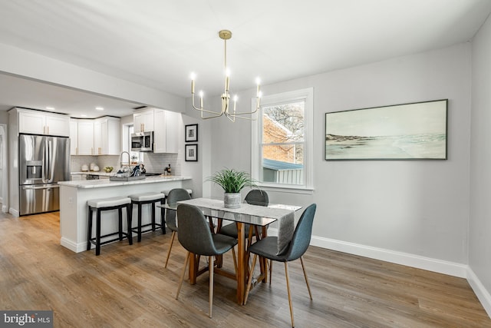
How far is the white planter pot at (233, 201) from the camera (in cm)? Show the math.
Edges: (223, 200), (241, 200)
Physical size ≈ 18.7 cm
Size in pixels = 241 − 223 = 18 px
Focal length ≈ 240 px
Depth = focal length × physical size ÷ size in pixels = 240 × 18.7 ÷ 18 = 249.3 cm
